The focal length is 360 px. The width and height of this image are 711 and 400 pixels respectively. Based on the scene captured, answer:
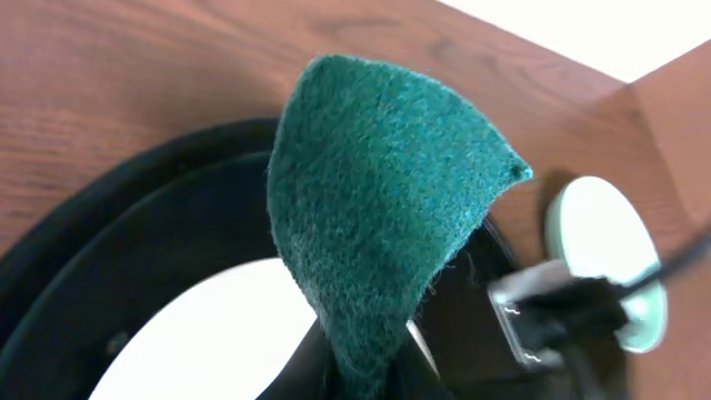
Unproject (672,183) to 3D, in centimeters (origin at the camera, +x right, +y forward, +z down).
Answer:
(56.0, 63.7, -3.1)

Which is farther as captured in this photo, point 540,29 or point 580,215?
point 540,29

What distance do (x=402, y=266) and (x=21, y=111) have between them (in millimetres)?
212

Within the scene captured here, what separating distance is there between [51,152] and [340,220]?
0.183 m

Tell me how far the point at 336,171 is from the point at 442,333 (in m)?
0.219

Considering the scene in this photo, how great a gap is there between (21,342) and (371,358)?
0.163 metres

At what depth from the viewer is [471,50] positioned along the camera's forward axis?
0.420 meters

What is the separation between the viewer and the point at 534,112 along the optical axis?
452 mm

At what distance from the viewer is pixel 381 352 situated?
69 millimetres

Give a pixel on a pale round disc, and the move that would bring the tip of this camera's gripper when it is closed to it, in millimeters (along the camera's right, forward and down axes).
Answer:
(607, 261), offset (286, 316, 36)

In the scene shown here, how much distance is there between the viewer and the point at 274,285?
0.203 metres

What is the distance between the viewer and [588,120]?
53.5 centimetres

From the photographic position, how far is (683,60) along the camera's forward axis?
0.615 m

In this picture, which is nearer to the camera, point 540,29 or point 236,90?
point 236,90

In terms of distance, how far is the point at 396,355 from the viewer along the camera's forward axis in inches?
2.69

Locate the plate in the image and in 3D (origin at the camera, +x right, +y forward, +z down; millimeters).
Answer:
[211, 332], at (-75, 183, 67)

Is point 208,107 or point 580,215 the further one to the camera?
point 580,215

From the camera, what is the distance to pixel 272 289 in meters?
0.202

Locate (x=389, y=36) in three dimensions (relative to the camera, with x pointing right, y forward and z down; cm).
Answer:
(2.9, 34.7, -15.9)
